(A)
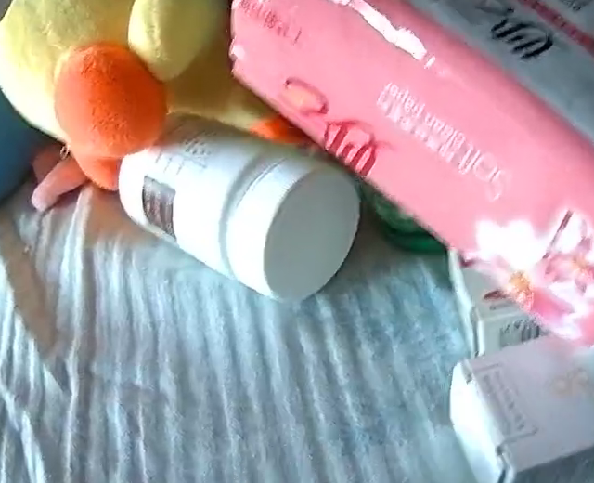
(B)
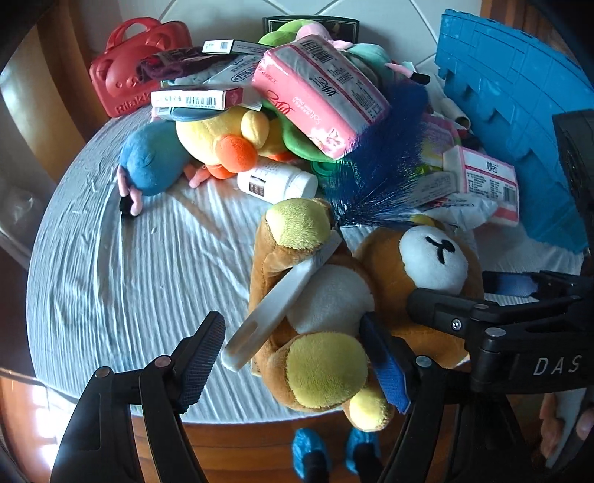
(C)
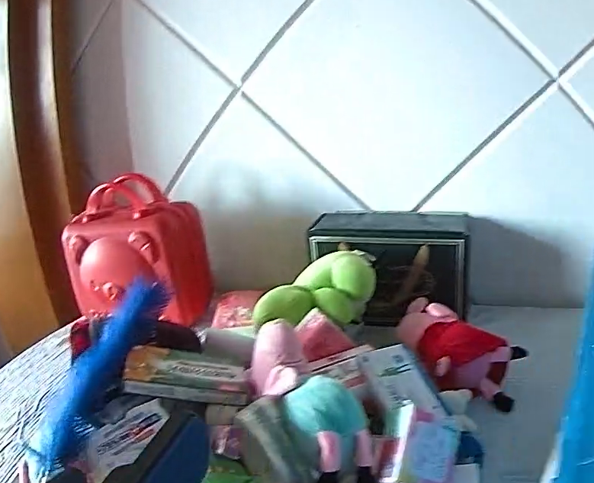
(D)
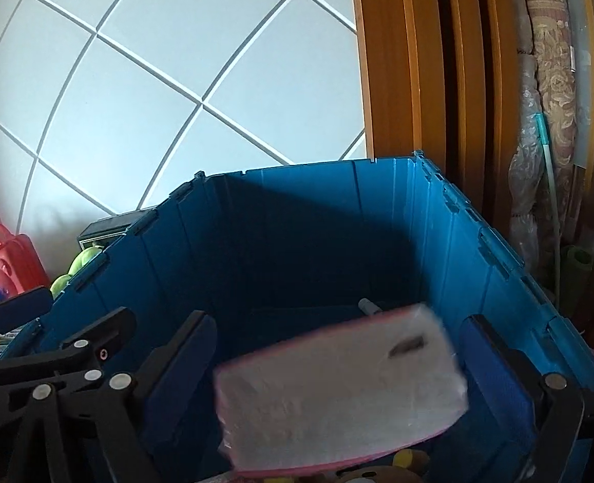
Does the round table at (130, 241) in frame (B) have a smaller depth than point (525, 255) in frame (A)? No
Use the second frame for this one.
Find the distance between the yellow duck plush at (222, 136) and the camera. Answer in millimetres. About 193 millimetres
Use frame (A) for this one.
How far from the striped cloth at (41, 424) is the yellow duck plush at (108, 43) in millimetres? About 122 millimetres
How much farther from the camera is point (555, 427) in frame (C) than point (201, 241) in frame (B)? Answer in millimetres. 271 millimetres
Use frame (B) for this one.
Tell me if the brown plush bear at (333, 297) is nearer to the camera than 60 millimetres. No
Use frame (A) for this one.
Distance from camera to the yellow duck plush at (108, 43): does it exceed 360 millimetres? No
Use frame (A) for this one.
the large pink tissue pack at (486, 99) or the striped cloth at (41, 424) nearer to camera The large pink tissue pack
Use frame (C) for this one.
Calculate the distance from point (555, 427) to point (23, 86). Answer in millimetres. About 1251 millimetres
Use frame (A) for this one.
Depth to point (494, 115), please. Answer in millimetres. About 95 millimetres
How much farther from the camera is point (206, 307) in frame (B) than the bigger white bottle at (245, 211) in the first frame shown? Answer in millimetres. 38 millimetres
